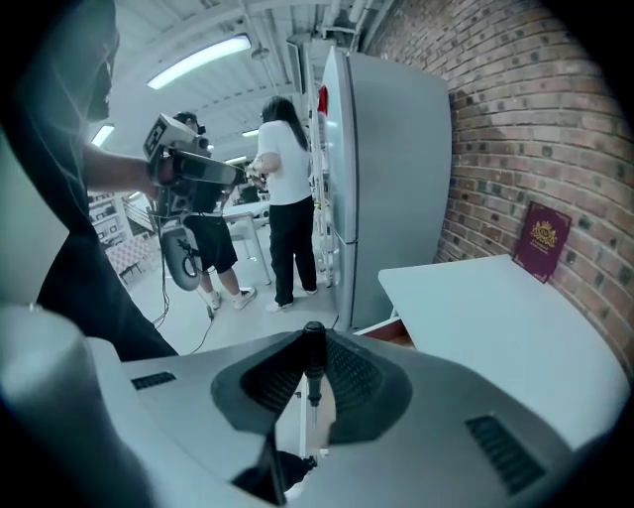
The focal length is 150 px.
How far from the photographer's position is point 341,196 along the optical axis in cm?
64.3

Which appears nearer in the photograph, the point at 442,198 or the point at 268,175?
the point at 442,198

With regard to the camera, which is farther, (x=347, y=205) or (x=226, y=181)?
(x=347, y=205)

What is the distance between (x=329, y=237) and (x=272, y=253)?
1.527 feet

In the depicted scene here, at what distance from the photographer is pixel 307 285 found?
4.333 feet

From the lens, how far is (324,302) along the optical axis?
4.125ft

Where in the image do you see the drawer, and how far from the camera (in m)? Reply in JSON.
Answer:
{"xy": [385, 330], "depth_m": 0.388}

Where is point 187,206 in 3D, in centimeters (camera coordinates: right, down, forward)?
(-21.9, -8.5, 20.8)

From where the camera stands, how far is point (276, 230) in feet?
3.244

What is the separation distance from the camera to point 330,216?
1.037 m

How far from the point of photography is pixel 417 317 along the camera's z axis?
0.229 metres

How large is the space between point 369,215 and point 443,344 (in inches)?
21.02

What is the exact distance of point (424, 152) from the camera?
47.4 centimetres

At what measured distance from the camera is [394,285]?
0.309 metres

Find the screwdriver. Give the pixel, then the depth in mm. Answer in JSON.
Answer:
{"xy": [312, 359], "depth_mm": 102}

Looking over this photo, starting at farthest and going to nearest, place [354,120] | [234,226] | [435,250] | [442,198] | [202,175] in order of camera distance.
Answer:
[234,226], [435,250], [442,198], [354,120], [202,175]

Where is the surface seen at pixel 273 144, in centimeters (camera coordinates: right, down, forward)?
(-21.6, -59.6, 68.0)

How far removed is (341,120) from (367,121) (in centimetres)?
9.7

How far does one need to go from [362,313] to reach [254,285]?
1.144 metres
